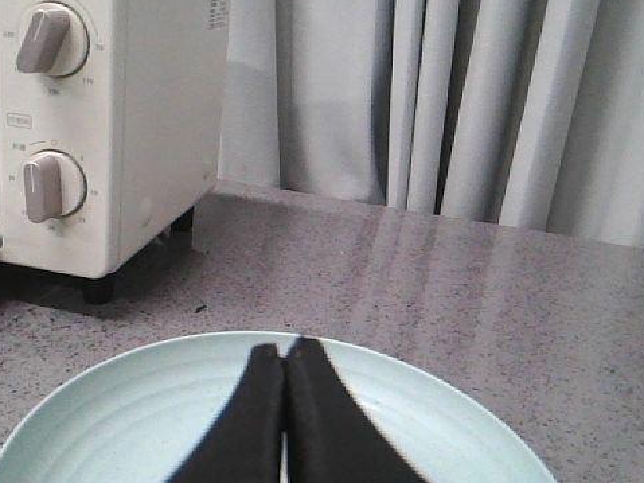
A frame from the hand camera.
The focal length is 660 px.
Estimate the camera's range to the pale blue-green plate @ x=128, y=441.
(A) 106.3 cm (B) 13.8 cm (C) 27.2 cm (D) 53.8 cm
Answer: C
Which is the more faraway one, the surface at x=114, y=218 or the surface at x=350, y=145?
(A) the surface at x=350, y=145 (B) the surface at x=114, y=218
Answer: A
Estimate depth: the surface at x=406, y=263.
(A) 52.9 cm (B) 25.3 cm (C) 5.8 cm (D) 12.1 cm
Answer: A
